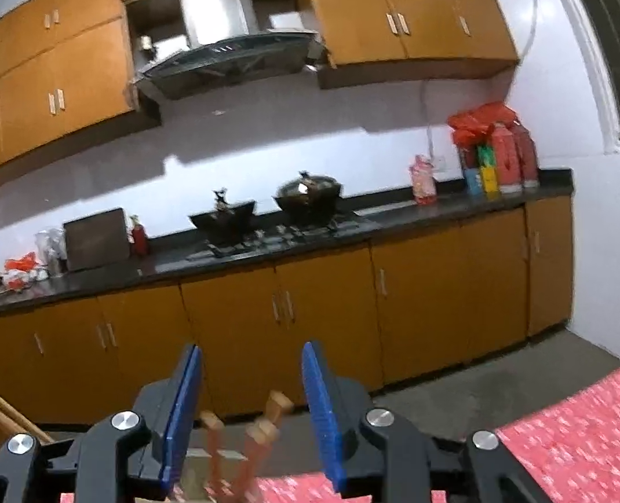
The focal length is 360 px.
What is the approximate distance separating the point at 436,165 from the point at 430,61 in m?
0.61

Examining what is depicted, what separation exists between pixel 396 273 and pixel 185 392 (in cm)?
138.8

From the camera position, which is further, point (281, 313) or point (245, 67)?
point (245, 67)

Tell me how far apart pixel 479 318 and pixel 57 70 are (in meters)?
2.35

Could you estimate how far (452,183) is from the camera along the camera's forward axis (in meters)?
1.95

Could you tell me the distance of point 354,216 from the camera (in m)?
1.75

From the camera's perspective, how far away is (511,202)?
4.740ft

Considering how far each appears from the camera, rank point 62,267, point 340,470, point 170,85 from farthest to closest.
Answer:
point 62,267
point 170,85
point 340,470

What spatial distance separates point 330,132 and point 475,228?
910 millimetres

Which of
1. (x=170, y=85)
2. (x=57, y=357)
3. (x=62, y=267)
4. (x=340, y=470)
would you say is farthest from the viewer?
(x=62, y=267)

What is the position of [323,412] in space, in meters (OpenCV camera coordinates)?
(0.004, 0.040, 0.083)

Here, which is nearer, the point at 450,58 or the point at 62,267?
the point at 450,58

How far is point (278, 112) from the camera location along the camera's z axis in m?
1.81

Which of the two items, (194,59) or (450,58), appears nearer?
(194,59)

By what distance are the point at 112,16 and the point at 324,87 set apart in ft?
3.83

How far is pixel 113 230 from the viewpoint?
5.755 feet

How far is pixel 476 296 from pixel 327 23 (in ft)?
4.59

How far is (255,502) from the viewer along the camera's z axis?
0.734 feet

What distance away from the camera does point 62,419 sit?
1.37 meters

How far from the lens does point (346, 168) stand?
74.58 inches

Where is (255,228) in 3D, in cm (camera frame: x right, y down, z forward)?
(-27.7, -11.9, 180.9)

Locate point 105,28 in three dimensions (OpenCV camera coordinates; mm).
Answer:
(-939, -1113, 1283)

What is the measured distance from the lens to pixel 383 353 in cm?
147.6
